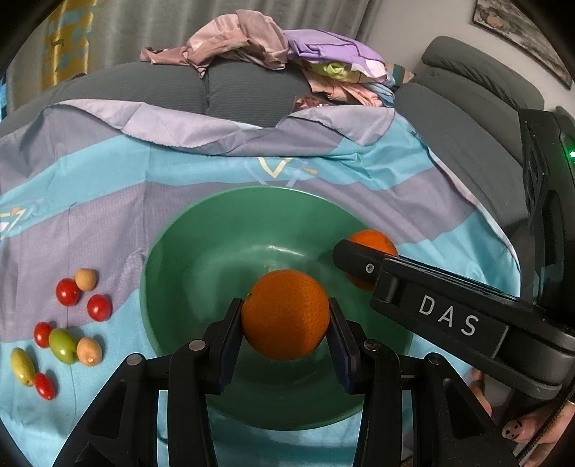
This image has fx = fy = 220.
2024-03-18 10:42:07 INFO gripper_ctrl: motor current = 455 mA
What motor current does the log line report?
455 mA

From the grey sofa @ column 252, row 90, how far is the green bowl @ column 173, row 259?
approx. 0.470 meters

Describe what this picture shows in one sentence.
A black gripper holds a round orange object above a green bowl on a striped cloth, with small fruit-like items to the left and a grey sofa behind.

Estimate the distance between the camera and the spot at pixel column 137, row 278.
approx. 0.165 meters

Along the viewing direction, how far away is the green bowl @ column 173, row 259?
approx. 0.164 meters

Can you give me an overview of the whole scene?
A black robotic or hand-held gripper reaches over a large green bowl and grips a round orange object, with another orange object partly hidden behind the gripper. The bowl sits on a grey and light-blue striped cloth, with small red, green and tan fruit-like items scattered to its left. Behind it is a dark grey sofa with folded or crumpled fabrics on top.

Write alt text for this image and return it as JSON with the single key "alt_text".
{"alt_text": "Black gripper holding a round orange object over a green bowl on a grey and blue striped cloth"}

